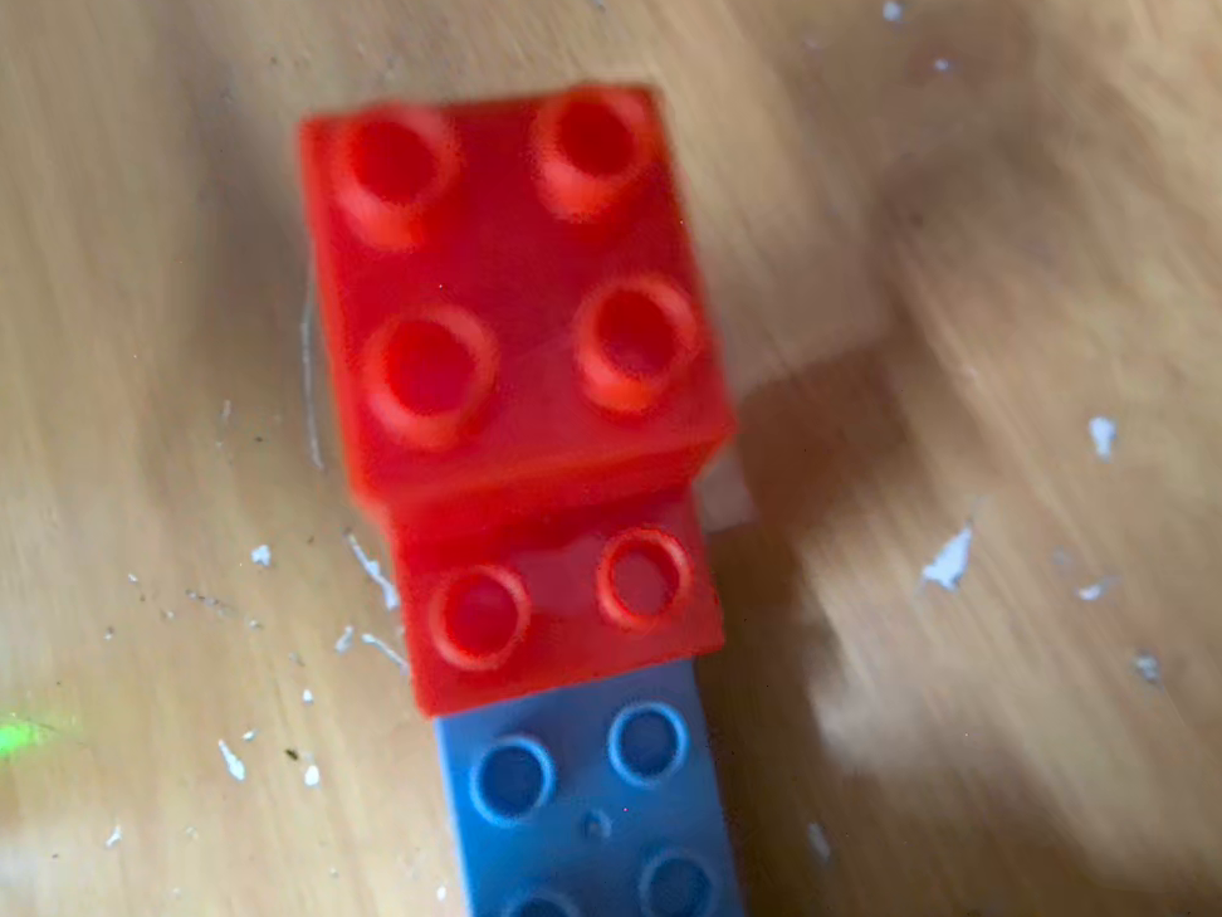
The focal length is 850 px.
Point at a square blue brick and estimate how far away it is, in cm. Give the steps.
Location: (595, 847)
Opposite edges: (463, 868), (722, 814)
Span in the image = √((722 − 463)² + (868 − 814)²) = 265 px
Physical span ≈ 2.8 cm
Depth = focal length × physical span / span in the image = 850 × 2.8 / 265 = 9.0 cm
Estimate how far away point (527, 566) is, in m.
0.08
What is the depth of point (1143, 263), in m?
0.09
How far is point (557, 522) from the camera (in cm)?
8.2
